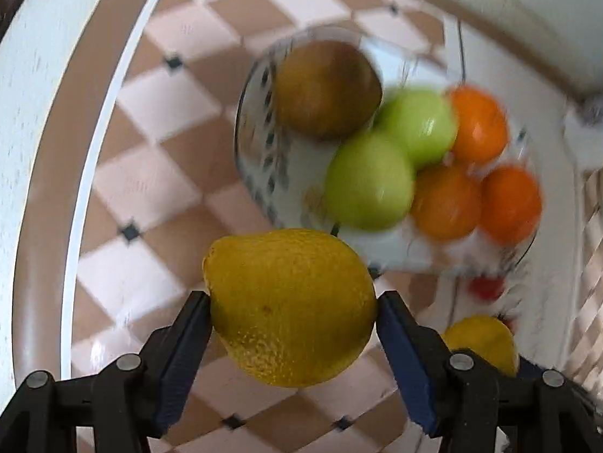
In image terms, the vertical direction the brown fruit at pixel <325, 89> must move to reach the yellow lemon is down.
Pushing the yellow lemon to the brown fruit at pixel <325, 89> moves it, in depth from the camera, farther
